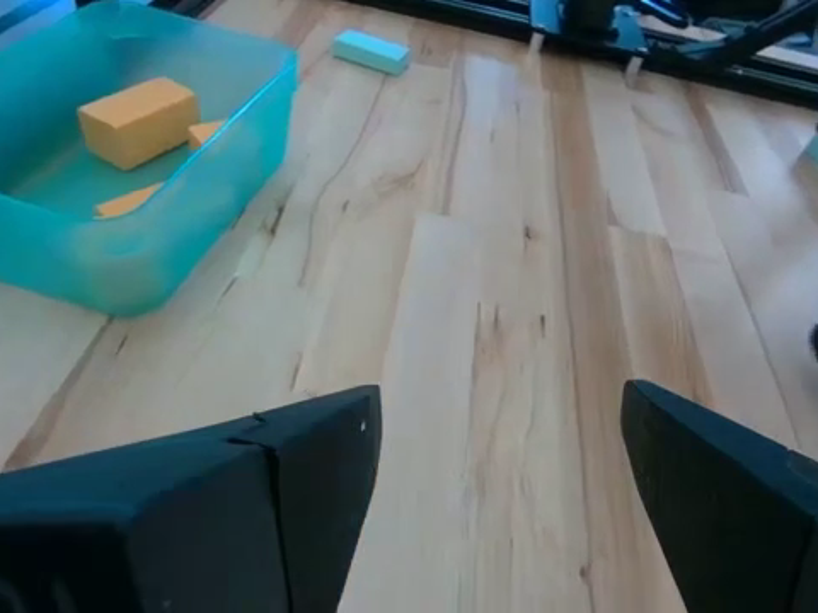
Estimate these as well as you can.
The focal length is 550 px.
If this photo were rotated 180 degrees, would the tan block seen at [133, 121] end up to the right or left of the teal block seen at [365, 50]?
Right.
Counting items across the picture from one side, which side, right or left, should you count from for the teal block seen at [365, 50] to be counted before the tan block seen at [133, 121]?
Right.
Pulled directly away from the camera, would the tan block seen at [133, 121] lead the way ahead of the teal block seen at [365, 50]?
No.
